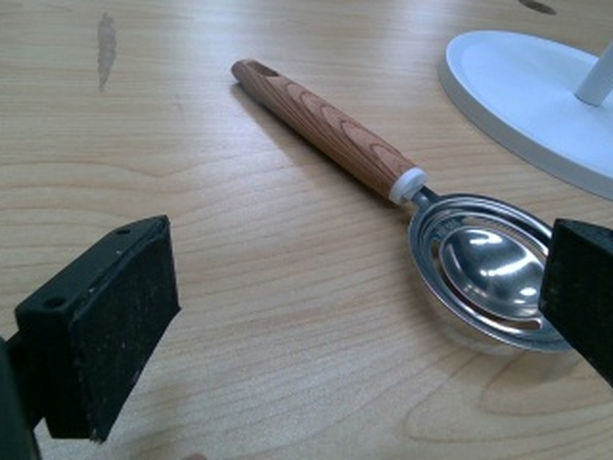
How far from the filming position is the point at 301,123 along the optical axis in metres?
0.196

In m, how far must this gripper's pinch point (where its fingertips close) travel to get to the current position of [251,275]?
0.047

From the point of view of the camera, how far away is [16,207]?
145mm

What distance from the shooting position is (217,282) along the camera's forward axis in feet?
0.455

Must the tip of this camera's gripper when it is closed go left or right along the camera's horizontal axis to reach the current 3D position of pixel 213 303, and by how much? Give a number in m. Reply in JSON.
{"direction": "left", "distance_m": 0.042}

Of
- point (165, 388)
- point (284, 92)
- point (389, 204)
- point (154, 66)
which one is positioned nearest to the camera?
point (165, 388)

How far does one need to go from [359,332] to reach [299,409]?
3.2 cm

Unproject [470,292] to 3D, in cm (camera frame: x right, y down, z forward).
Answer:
(5.7, 2.2, 14.2)

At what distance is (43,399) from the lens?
63mm

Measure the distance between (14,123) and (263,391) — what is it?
0.152 m

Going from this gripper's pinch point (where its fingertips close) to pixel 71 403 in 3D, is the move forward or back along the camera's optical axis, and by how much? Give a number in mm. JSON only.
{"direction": "back", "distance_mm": 48}

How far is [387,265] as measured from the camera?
0.517 ft

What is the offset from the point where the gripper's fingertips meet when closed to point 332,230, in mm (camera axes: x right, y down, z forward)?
(-2, -2, 54)

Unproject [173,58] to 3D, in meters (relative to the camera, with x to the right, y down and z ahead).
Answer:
(-0.075, -0.097, 0.235)

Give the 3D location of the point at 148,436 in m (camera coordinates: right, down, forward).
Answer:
(-0.039, 0.051, 0.104)

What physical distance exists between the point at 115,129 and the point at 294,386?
0.135 meters

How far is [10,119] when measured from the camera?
17.5 centimetres

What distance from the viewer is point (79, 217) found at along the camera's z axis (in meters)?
0.147

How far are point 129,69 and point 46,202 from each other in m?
0.101

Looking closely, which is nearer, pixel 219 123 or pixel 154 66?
pixel 219 123

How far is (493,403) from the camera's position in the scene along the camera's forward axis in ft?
0.415

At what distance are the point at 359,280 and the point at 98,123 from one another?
0.132 m

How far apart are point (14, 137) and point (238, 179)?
0.297ft

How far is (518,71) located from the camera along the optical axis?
0.294 meters

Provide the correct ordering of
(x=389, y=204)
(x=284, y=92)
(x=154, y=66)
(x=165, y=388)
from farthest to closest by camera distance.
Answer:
(x=154, y=66) → (x=284, y=92) → (x=389, y=204) → (x=165, y=388)

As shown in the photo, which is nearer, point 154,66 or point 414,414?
point 414,414

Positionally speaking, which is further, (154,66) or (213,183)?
(154,66)
